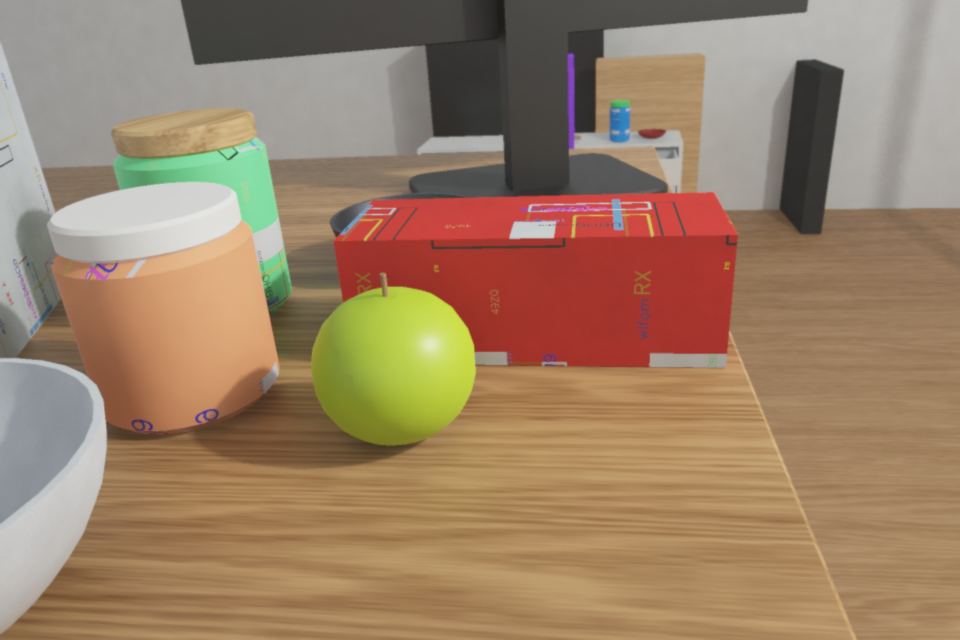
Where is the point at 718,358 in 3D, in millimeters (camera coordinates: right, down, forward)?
(120, 19, 364)

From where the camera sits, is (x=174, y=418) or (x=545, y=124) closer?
(x=174, y=418)

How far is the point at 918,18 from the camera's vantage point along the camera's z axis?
267.2 centimetres

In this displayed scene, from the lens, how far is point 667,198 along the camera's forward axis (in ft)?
1.294

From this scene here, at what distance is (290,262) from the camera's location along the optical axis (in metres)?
0.555

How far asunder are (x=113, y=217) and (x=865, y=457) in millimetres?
1565

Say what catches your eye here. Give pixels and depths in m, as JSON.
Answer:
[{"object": "monitor", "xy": [521, 63], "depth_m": 0.620}]

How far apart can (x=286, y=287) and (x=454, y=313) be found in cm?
19.5

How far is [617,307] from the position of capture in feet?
1.182

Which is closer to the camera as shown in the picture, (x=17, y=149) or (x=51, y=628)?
(x=51, y=628)

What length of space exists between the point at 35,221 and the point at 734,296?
2.102 metres

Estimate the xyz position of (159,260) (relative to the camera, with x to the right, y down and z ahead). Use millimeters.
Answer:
(-137, -25, 309)

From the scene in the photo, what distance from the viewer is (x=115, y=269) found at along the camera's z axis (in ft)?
1.002

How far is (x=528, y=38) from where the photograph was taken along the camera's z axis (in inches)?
24.13

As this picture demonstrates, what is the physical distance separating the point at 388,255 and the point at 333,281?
0.158 metres

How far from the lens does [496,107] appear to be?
9.058 ft

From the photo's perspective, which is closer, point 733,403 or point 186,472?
point 186,472

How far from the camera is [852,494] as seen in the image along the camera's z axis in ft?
4.607
